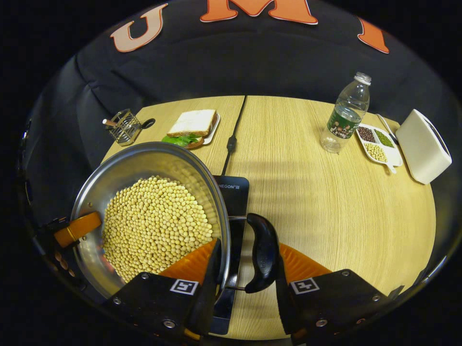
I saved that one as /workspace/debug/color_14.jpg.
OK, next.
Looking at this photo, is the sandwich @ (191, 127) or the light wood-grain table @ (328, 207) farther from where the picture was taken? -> sandwich
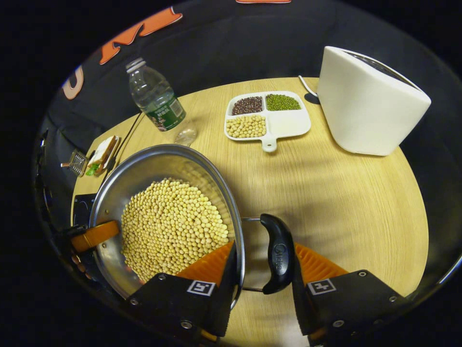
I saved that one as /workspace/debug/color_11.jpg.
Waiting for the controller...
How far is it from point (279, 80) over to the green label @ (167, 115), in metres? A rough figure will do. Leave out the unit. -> 0.34
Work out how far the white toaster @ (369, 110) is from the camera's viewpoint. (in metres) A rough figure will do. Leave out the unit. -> 0.11
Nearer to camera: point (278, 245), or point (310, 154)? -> point (278, 245)
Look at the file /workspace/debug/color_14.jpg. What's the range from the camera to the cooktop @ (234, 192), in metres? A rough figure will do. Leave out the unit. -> 0.21
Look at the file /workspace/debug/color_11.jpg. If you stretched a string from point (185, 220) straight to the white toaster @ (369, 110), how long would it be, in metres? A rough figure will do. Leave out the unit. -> 0.28
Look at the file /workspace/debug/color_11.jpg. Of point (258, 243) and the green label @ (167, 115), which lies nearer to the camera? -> point (258, 243)
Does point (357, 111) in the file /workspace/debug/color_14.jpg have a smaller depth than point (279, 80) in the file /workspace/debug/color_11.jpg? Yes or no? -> Yes
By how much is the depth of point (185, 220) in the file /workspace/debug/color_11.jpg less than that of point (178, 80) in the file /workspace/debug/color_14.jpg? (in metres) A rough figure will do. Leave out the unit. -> 0.26
